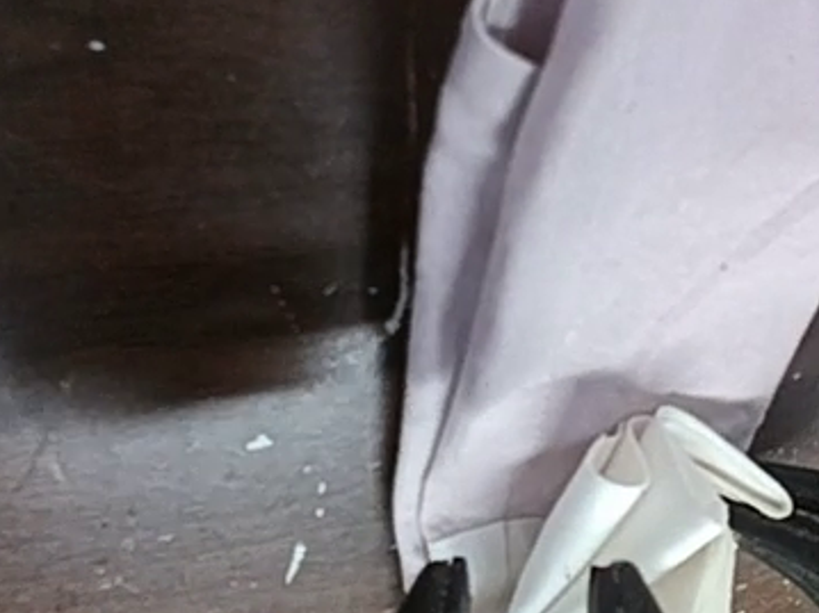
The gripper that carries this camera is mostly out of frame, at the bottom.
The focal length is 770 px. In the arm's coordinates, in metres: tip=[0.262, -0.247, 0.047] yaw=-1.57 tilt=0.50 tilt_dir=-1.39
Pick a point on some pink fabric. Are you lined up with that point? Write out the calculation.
Pink fabric: at (582, 178)
Where the gripper would land: (437, 454)
Offset right in the picture ≈ 0.023 m
Offset up in the picture ≈ 0.045 m
Picture right, in the arm's axes = (cos(yaw), sin(yaw)) = (cos(-1.57), sin(-1.57)) = (0.001, -1.000)
Picture up, in the arm's axes = (-sin(yaw), cos(yaw)) = (1.000, 0.001)
Move = offset right × picture right + offset up × picture up = 0.023 × (0.001, -1.000) + 0.045 × (1.000, 0.001) = (0.045, -0.023) m
New position = tip + move = (0.262, -0.247) + (0.045, -0.023) = (0.307, -0.270) m
Length of the move = √(0.045² + (-0.023)²) = 0.051 m
Lined up (within 0.02 m)? 0.051 ≥ 0.02, so no
